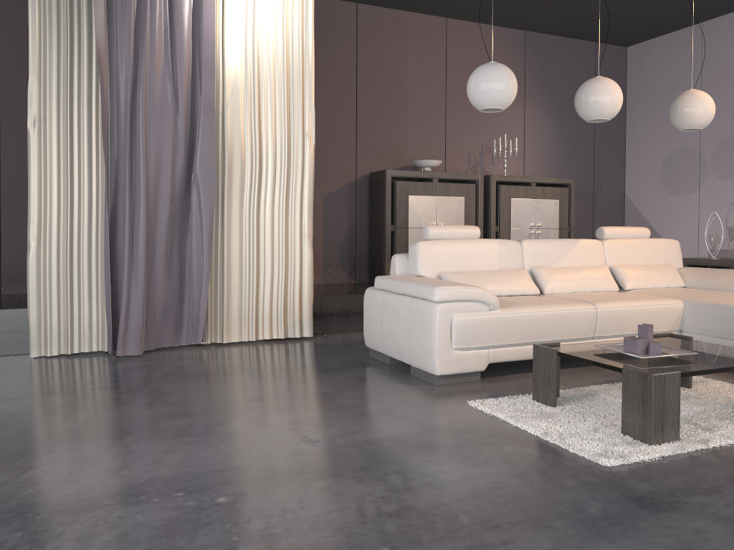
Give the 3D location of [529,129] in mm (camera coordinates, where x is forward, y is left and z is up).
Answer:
(6972, -1783, 1257)

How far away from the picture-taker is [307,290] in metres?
4.75

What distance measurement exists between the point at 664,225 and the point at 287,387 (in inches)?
211

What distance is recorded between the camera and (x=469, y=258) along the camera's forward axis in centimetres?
415

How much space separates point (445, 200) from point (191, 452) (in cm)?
417

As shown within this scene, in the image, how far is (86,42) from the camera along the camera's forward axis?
409cm

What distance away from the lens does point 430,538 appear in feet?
5.57

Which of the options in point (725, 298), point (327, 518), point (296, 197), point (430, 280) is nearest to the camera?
point (327, 518)

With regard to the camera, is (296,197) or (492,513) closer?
(492,513)

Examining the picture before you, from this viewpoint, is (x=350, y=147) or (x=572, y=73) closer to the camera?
(x=350, y=147)

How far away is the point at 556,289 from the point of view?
4242mm

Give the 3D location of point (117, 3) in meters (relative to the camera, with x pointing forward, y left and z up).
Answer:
(4.02, 1.58, 1.52)

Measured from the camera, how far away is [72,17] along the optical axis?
405cm

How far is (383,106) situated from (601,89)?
256 cm

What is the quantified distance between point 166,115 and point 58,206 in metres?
0.90

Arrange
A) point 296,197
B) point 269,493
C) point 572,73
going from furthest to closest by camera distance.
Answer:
point 572,73 → point 296,197 → point 269,493

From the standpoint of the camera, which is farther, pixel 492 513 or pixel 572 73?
pixel 572 73

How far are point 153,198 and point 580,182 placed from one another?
4993mm

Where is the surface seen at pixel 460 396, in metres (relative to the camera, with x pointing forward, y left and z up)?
(3.15, -0.46, -0.76)

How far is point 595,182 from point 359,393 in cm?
519

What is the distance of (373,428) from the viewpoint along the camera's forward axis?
8.64 feet

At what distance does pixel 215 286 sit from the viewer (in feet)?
14.7

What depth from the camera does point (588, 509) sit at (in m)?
1.88
